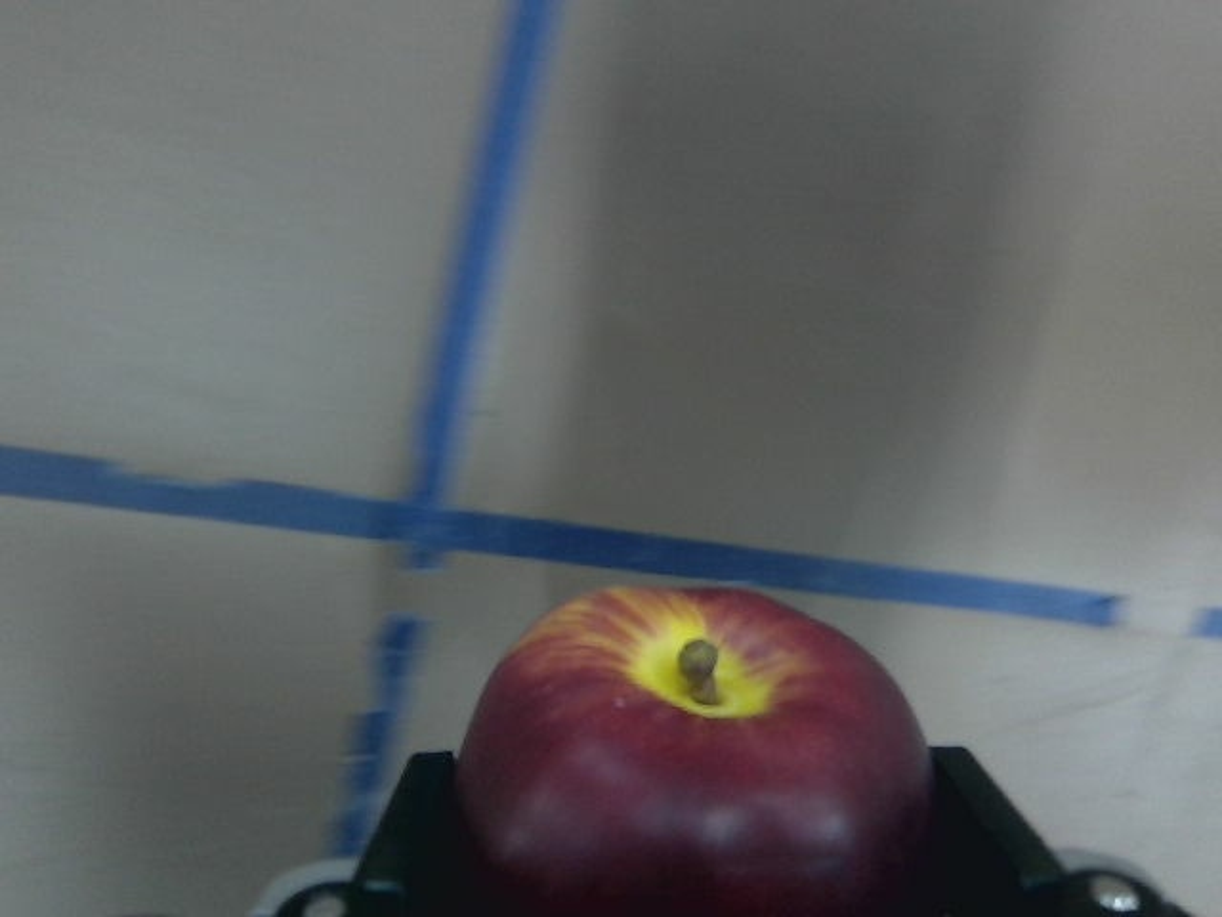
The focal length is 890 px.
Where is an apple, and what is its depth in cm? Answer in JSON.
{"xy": [680, 753], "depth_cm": 12.5}
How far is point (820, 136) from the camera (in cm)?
20.5
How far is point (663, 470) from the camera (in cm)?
21.4
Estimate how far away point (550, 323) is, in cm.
19.9
